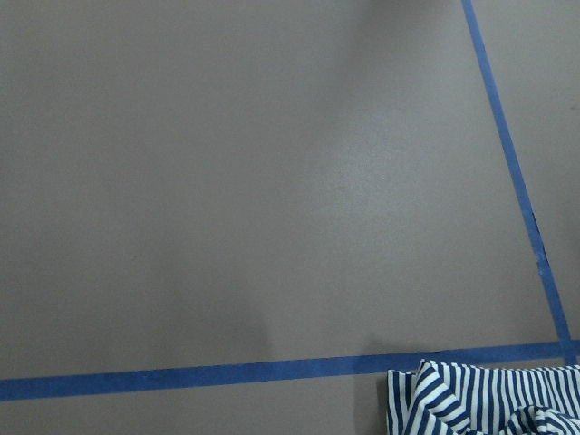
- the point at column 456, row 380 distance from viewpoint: 241 mm
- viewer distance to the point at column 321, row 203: 271 mm
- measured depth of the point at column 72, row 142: 253 mm
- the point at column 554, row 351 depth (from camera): 268 mm
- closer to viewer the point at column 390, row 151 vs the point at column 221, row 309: The point at column 221, row 309
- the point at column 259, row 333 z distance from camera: 235 mm
